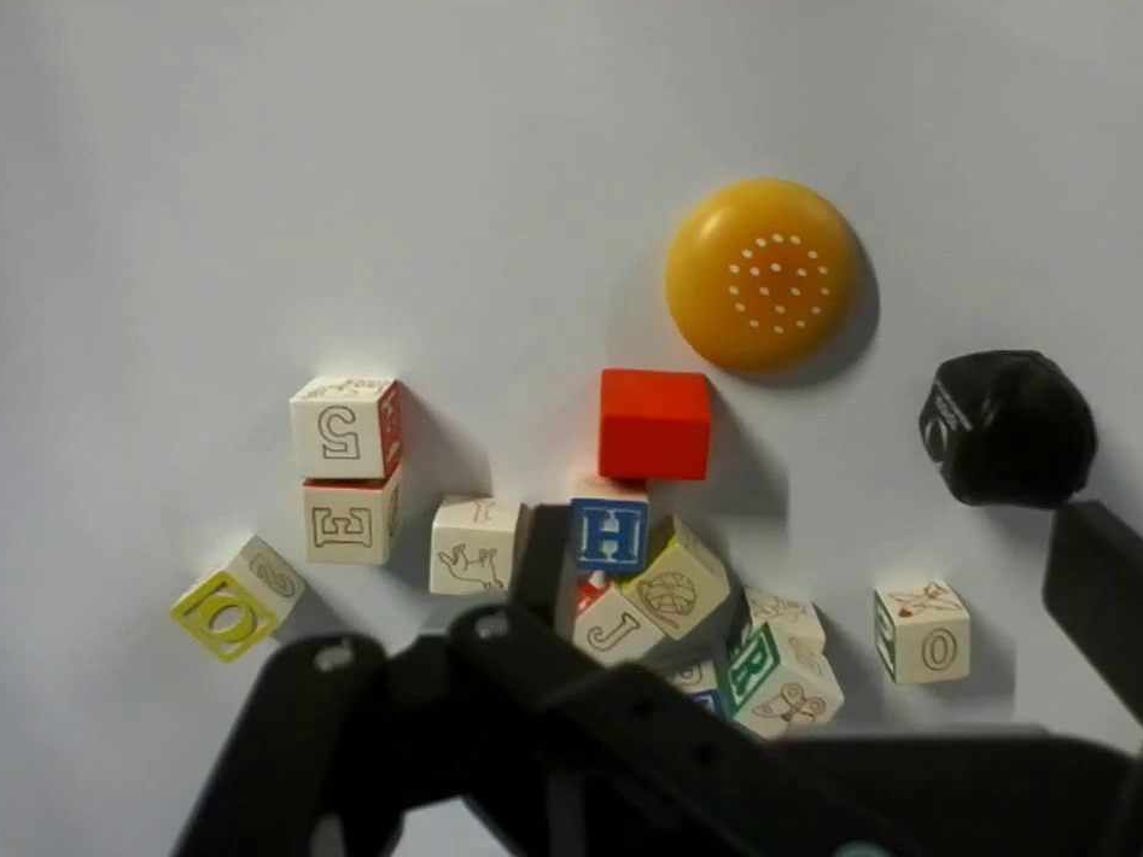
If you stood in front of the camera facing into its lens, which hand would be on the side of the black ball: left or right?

Left.

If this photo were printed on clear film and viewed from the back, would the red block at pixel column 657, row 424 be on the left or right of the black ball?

Right.

